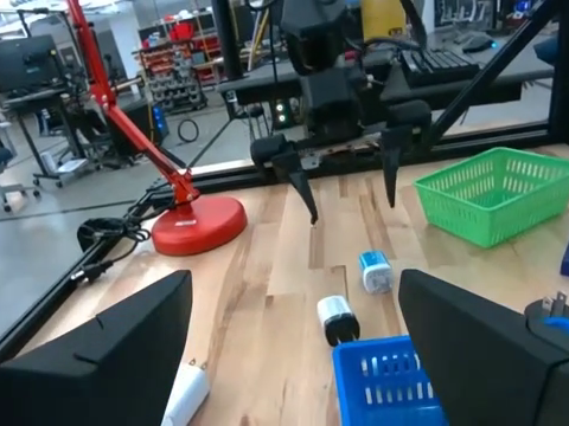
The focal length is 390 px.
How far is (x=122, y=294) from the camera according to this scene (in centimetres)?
47.3

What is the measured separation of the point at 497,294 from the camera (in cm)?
36.2

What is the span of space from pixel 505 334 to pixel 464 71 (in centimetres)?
95.7

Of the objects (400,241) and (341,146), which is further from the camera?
(400,241)

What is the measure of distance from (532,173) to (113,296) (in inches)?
21.57

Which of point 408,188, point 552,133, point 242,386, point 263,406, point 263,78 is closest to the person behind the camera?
point 263,406

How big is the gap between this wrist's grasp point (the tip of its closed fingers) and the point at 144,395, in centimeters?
5.1

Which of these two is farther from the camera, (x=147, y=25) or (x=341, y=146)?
(x=147, y=25)

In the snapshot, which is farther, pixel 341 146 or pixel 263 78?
pixel 263 78

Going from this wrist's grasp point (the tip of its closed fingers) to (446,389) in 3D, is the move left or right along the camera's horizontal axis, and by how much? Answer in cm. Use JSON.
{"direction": "right", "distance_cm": 3.2}

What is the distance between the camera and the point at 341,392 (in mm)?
226

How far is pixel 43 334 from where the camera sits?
0.424 metres

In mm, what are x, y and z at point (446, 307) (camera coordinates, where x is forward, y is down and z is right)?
(86, 21, 35)

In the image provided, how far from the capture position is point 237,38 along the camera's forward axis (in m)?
1.060

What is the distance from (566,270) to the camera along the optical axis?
36.5 cm

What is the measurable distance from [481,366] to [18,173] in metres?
5.535

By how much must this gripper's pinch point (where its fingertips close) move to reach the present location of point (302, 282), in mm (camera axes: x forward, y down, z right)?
(320, 57, 16)

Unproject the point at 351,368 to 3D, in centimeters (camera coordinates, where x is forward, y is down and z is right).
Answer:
(26.1, 10.6, 4.5)

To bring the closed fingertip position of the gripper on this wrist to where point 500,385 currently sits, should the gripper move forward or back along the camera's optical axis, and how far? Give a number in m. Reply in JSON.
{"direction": "back", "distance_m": 0.039}

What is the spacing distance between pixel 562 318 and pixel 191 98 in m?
5.276

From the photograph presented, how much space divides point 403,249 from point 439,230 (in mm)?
57

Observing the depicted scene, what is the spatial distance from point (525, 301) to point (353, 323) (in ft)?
0.513

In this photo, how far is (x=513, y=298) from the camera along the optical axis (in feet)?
1.155

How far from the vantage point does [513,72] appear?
84.6 cm

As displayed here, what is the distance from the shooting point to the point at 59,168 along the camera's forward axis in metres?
4.262

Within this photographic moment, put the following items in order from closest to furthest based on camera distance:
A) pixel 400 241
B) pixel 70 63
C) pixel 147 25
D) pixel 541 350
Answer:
1. pixel 541 350
2. pixel 400 241
3. pixel 70 63
4. pixel 147 25

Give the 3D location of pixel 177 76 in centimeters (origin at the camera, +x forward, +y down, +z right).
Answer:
(489.1, -176.9, -139.1)
